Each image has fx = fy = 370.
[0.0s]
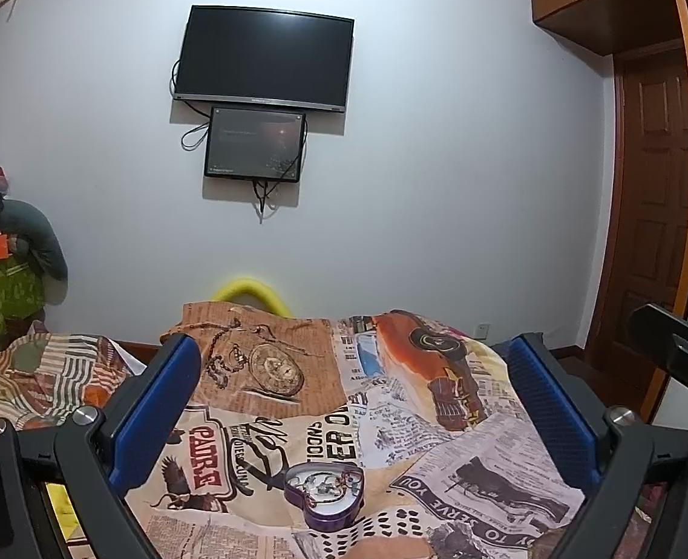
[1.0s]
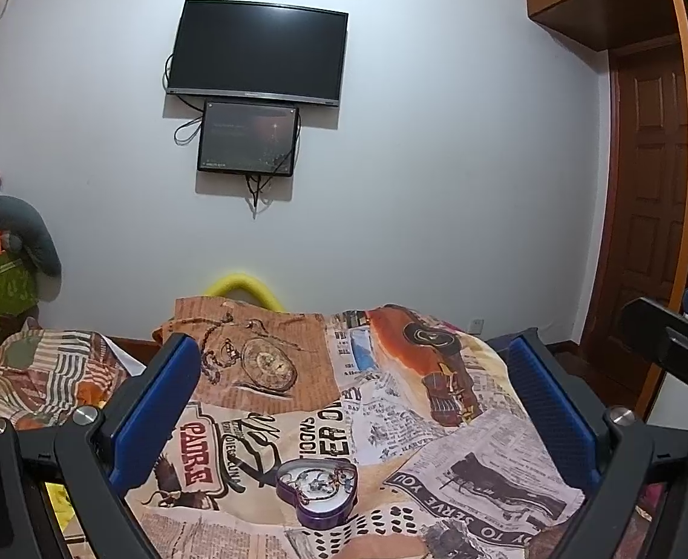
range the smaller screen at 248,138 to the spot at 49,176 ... 1.0 m
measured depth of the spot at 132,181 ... 1.4 m
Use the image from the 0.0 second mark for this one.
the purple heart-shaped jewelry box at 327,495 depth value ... 0.4 m
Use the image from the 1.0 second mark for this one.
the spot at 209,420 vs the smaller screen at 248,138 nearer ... the spot at 209,420
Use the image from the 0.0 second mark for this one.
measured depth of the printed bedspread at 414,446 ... 0.5 m
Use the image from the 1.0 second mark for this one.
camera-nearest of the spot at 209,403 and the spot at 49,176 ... the spot at 209,403
